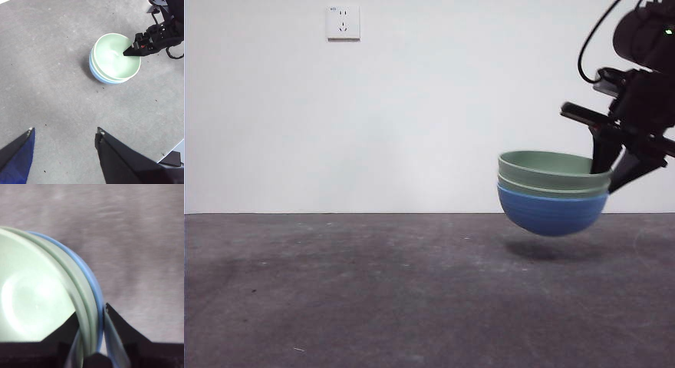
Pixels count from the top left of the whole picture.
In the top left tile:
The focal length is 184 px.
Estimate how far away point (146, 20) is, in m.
0.743
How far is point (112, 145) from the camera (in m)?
0.100
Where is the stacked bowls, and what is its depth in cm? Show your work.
Location: (114, 59)
Edges: (100, 37), (125, 81)
Size in pixels = sqrt((125 - 100)^2 + (81 - 37)^2) = 51 px
Actual size ≈ 14.6 cm
Depth = focal length * actual size / size in pixels = 184 * 14.6 / 51 = 52.7 cm
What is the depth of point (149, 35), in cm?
47.8
